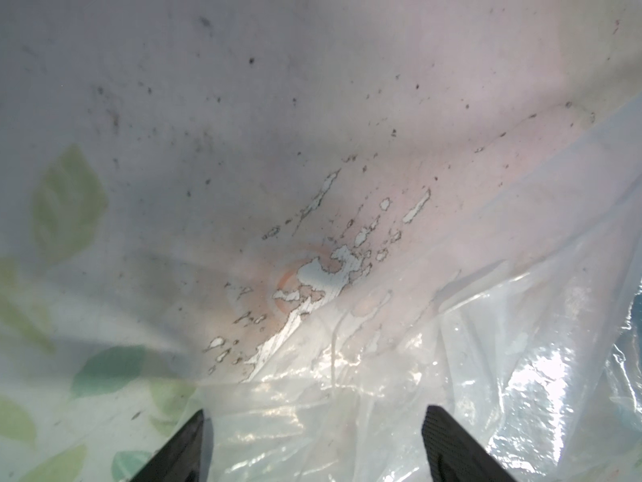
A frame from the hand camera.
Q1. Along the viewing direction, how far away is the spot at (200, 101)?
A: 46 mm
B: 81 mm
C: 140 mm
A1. B

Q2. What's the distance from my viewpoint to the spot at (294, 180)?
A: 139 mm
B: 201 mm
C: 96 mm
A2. C

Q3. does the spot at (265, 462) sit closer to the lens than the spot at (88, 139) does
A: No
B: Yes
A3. A

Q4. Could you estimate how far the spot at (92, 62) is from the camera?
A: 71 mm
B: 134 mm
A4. A

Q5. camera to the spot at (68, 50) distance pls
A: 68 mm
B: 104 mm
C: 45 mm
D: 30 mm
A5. A

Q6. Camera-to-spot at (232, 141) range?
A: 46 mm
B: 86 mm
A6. B

